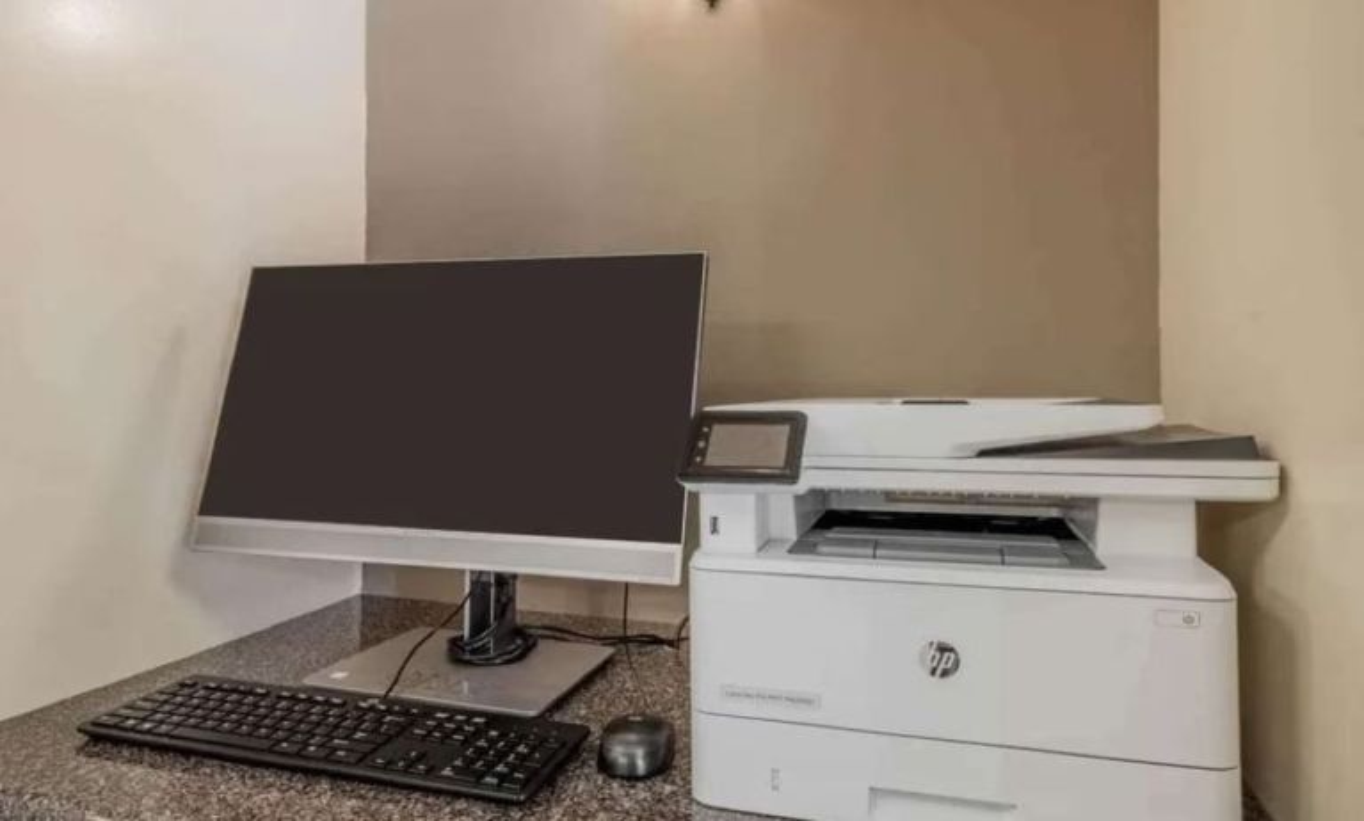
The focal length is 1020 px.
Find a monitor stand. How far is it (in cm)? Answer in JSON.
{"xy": [472, 660], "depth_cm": 104.5}
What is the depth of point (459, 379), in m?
1.022
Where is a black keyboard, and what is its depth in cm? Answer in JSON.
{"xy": [347, 738], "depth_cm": 82.8}
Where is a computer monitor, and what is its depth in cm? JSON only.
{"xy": [465, 422], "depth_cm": 100.9}
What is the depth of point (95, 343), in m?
0.975
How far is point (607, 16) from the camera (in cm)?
122.3
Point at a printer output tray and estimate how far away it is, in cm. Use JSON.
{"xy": [946, 539], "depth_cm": 78.4}
